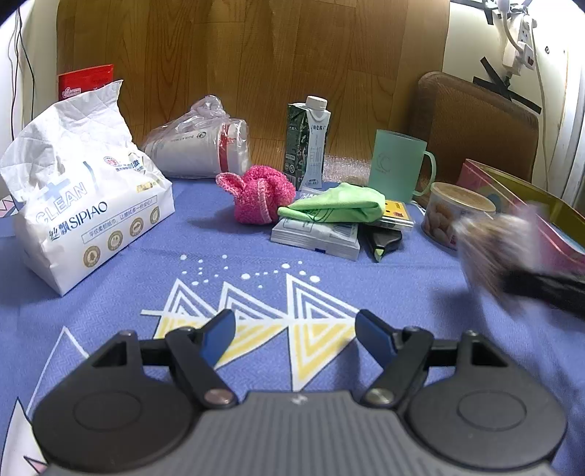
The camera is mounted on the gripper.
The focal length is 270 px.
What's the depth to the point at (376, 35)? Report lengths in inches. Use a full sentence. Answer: The point at (376, 35) has a depth from the camera of 13 in.
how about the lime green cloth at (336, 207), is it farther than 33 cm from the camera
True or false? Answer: False
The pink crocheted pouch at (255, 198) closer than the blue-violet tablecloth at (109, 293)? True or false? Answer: False
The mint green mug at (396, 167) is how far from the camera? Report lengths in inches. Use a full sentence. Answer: The mint green mug at (396, 167) sits 14 in from the camera.
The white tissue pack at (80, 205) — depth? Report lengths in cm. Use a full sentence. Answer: The depth of the white tissue pack at (80, 205) is 15 cm.
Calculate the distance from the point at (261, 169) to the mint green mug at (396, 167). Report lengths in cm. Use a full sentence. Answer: Going straight from the point at (261, 169) to the mint green mug at (396, 167) covers 21 cm.
